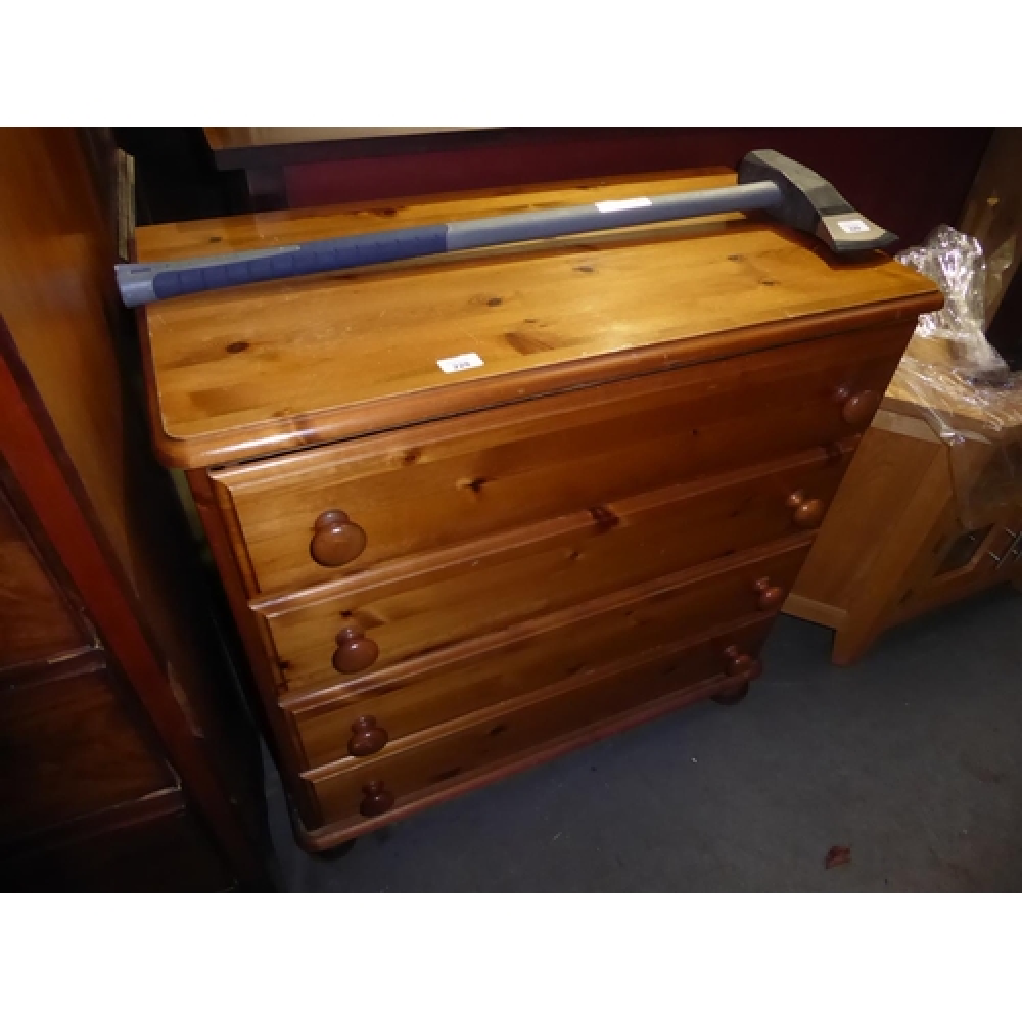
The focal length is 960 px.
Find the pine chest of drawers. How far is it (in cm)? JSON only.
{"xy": [512, 479], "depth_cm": 98.7}
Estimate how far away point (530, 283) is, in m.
1.036
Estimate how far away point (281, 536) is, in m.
0.907
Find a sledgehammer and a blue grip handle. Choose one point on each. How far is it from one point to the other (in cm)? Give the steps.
Sledgehammer: at (460, 236), depth ≈ 103.8 cm
Blue grip handle: at (305, 260), depth ≈ 98.1 cm
Difference in the image plane ≈ 16.1 cm
Depth difference = 103.8 - 98.1 = 5.7 cm
Total distance = sqrt(difference in the image plane^2 + depth difference^2) = sqrt(16.1^2 + 5.7^2) = 17.1 cm
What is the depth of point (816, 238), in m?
1.147
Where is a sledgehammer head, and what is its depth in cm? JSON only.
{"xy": [814, 205], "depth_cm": 112.7}
